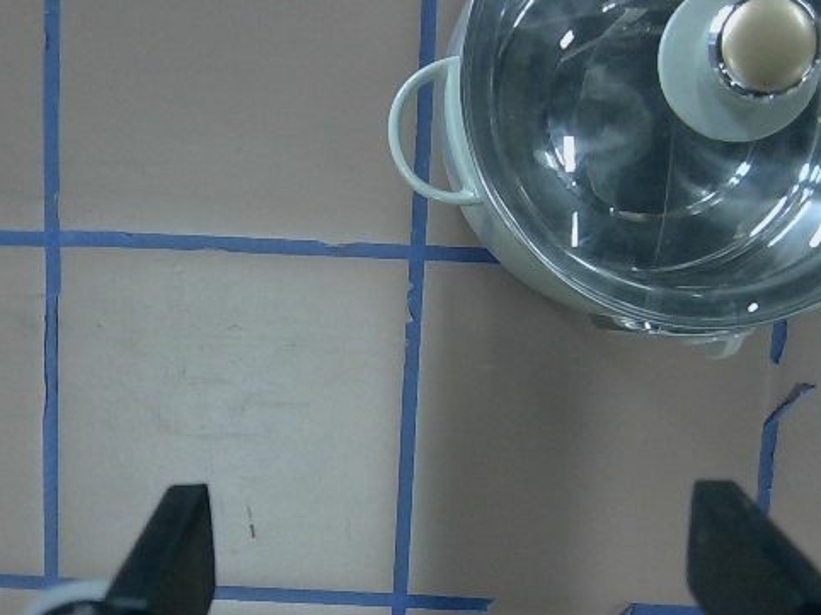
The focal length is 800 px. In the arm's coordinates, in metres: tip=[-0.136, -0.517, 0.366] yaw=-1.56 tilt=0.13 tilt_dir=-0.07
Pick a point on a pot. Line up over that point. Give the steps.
Pot: at (637, 186)
Going straight down, the gripper lands at: (417, 329)
Gap right in the image ~ 0.130 m
Gap up in the image ~ 0.088 m
Image right, in the arm's axes = (cos(yaw), sin(yaw)) = (cos(-1.56), sin(-1.56)) = (0.011, -1.000)
Image up, in the arm's axes = (-sin(yaw), cos(yaw)) = (1.000, 0.011)
Move = gap right * image right + gap up * image up = 0.130 * (0.011, -1.000) + 0.088 * (1.000, 0.011) = (0.089, -0.129) m
Target = tip + move = (-0.136, -0.517) + (0.089, -0.129) = (-0.047, -0.646) m
Distance to move = sqrt(0.089**2 + (-0.129)**2) = 0.157 m
Lined up before moving (within 0.02 m)? 0.157 >= 0.02, so no
